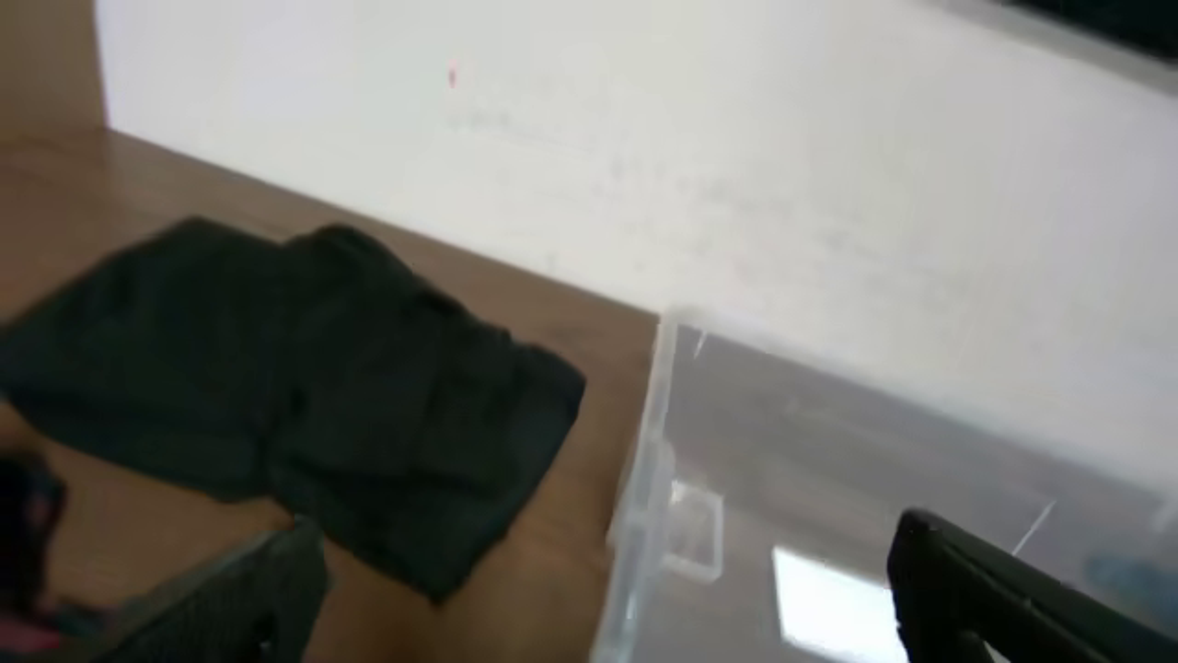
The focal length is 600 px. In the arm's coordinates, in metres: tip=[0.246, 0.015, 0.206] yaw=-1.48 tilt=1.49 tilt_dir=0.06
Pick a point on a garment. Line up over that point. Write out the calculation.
Garment: at (260, 367)
Going straight down, the gripper lands: below the image
Offset right in the image: about -0.141 m
Offset up in the image: about 0.212 m
Image right, in the arm's axes = (cos(yaw), sin(yaw)) = (cos(-1.48), sin(-1.48)) = (0.091, -0.996)
Image up, in the arm's axes = (-sin(yaw), cos(yaw)) = (0.996, 0.091)
Move = offset right * image right + offset up * image up = -0.141 * (0.091, -0.996) + 0.212 * (0.996, 0.091) = (0.198, 0.160) m
Goal = tip + move = (0.246, 0.015) + (0.198, 0.160) = (0.444, 0.175) m
Length of the move = sqrt(0.198^2 + 0.160^2) = 0.255 m
Lined up before the move (within 0.02 m)? 0.255 >= 0.02, so no
